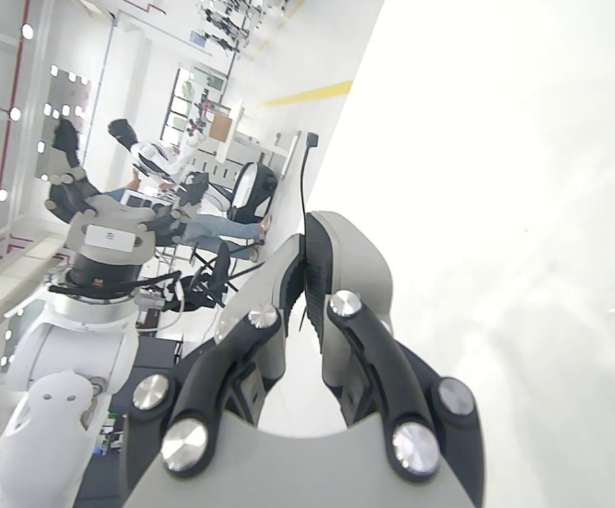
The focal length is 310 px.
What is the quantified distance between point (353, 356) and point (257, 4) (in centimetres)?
643.0

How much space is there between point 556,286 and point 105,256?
359 millimetres

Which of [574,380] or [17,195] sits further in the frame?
[17,195]

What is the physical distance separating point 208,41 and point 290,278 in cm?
723.6

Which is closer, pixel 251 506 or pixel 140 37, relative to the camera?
pixel 251 506

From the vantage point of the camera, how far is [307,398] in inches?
15.62

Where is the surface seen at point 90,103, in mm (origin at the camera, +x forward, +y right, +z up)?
(5568, -4200, 2931)

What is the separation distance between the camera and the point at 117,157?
5.752 m

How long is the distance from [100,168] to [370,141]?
6.917m

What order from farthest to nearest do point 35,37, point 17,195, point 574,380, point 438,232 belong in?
point 17,195
point 35,37
point 438,232
point 574,380

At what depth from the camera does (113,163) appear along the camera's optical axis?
5.773 metres

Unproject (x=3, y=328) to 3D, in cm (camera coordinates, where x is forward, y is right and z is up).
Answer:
(554.9, -552.5, -132.7)

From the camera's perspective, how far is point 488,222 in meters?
0.231

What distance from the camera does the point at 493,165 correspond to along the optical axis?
0.237 metres

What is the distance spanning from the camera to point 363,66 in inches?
18.78

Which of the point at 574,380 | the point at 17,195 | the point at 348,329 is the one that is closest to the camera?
the point at 348,329

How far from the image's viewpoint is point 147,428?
0.068m

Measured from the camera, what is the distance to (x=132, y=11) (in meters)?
5.225

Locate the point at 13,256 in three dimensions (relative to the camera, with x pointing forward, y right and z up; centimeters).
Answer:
(593.5, -582.0, -2.6)

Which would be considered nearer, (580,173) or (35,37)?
(580,173)

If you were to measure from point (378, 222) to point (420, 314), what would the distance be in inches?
4.74

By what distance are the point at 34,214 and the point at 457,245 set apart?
7.979 metres

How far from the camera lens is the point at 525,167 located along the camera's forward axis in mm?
215
